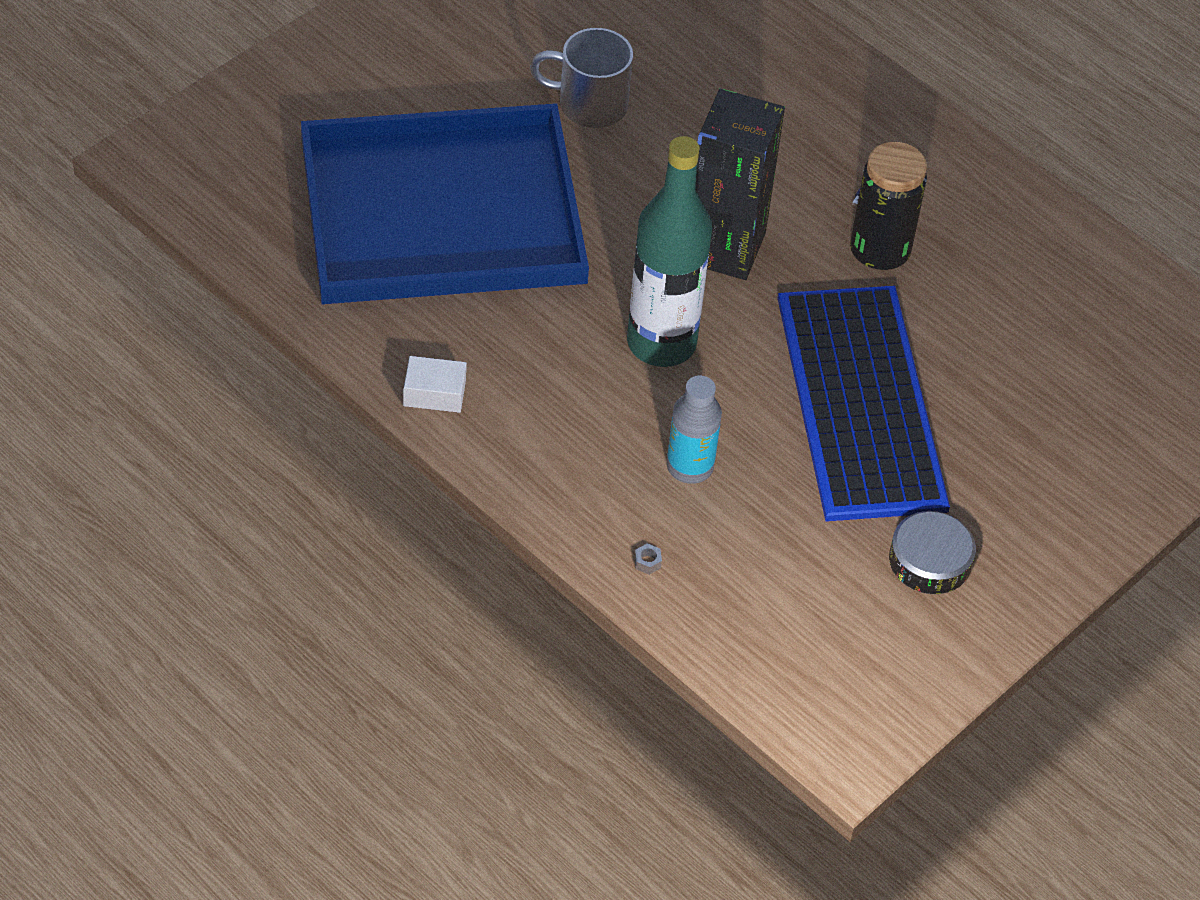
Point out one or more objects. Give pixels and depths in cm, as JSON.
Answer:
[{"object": "jar", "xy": [889, 205], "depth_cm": 313.1}, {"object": "mug", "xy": [591, 76], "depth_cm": 326.4}]

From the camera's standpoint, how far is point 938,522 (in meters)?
2.97

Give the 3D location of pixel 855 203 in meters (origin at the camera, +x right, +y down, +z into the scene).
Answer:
(0.286, -0.276, 3.271)

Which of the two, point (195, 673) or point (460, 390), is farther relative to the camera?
point (195, 673)

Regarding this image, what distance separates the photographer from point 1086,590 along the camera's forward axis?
2974 millimetres

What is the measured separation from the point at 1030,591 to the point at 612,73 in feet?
2.67

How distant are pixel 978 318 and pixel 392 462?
37.32 inches

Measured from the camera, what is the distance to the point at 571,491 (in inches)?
118.62

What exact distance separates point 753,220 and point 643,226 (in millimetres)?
185

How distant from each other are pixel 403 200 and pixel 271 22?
3.769ft

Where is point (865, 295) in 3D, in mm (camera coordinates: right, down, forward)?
(289, -168, 3175)

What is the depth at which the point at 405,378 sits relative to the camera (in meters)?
3.05

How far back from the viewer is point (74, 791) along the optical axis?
3497 mm

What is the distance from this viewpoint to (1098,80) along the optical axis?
14.188ft

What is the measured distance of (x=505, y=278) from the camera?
3.16 m

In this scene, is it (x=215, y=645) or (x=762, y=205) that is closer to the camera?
(x=762, y=205)

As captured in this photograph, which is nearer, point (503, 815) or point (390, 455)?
point (503, 815)

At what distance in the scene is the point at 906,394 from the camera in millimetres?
3095
